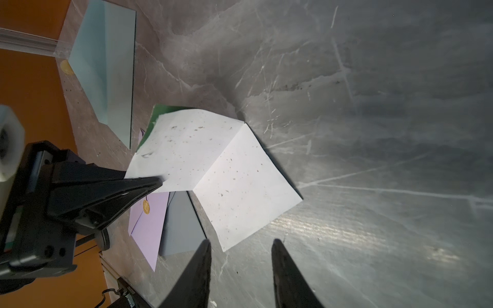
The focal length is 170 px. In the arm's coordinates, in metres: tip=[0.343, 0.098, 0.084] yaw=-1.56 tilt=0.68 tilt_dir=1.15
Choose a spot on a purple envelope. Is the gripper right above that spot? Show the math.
Purple envelope: at (149, 224)
Spot straight below the gripper: (292, 197)
Offset right in the picture ≈ -0.250 m
Offset up in the picture ≈ -0.116 m
Picture right, in the arm's axes = (cos(yaw), sin(yaw)) = (cos(-1.56), sin(-1.56)) = (0.011, -1.000)
Picture up, in the arm's axes = (-sin(yaw), cos(yaw)) = (1.000, 0.011)
Move = offset right × picture right + offset up × picture up = -0.250 × (0.011, -1.000) + (-0.116) × (1.000, 0.011) = (-0.119, 0.249) m
Target = tip + move = (0.343, 0.098) + (-0.119, 0.249) = (0.224, 0.347) m
Length of the move = √((-0.119)² + 0.249²) = 0.276 m
Lined up (within 0.02 m)? 0.276 ≥ 0.02, so no
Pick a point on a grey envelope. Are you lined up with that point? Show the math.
Grey envelope: at (179, 229)
Spot straight below the gripper: (292, 197)
Offset right in the picture ≈ -0.179 m
Offset up in the picture ≈ -0.103 m
Picture right, in the arm's axes = (cos(yaw), sin(yaw)) = (cos(-1.56), sin(-1.56)) = (0.011, -1.000)
Picture up, in the arm's axes = (-sin(yaw), cos(yaw)) = (1.000, 0.011)
Move = offset right × picture right + offset up × picture up = -0.179 × (0.011, -1.000) + (-0.103) × (1.000, 0.011) = (-0.105, 0.178) m
Target = tip + move = (0.343, 0.098) + (-0.105, 0.178) = (0.238, 0.276) m
Length of the move = √((-0.105)² + 0.178²) = 0.207 m
Lined up (within 0.02 m)? 0.207 ≥ 0.02, so no
